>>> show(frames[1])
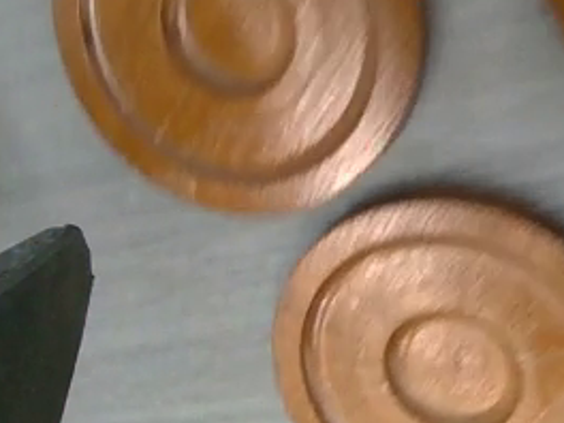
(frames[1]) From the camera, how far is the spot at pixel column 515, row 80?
approximately 23.5 cm
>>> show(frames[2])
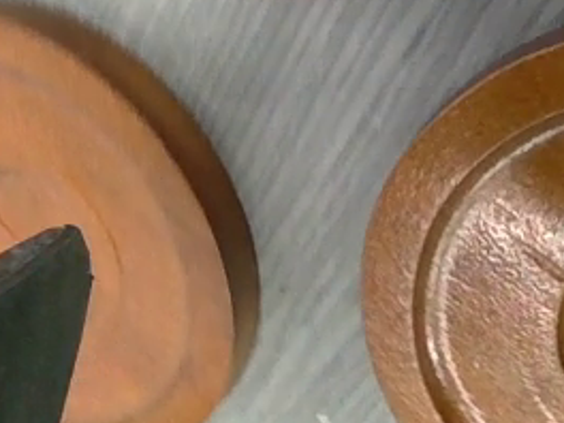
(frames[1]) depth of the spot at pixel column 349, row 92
approximately 24.4 cm
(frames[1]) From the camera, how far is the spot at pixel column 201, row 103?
approximately 26.5 cm
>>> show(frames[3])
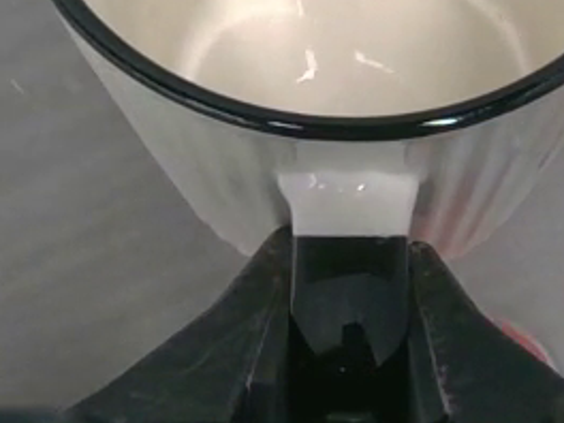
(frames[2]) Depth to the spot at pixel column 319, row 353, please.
approximately 19.2 cm
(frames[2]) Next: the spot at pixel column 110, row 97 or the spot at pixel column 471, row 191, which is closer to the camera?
the spot at pixel column 471, row 191
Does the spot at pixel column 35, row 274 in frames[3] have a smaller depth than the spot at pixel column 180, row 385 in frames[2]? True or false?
false
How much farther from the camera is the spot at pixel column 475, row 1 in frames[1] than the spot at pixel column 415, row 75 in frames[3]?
6.1 cm
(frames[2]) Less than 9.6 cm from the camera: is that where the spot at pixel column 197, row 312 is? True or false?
false
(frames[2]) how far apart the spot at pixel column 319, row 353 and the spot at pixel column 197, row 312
approximately 2.6 cm
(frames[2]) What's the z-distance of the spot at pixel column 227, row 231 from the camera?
approximately 18.0 cm
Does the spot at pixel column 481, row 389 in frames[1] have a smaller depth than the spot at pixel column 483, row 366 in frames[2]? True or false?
false
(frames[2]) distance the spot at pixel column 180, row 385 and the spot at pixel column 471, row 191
approximately 8.5 cm
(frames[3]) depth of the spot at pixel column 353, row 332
approximately 11.1 cm
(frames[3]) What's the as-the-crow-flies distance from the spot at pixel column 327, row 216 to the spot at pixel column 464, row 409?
approximately 4.1 cm
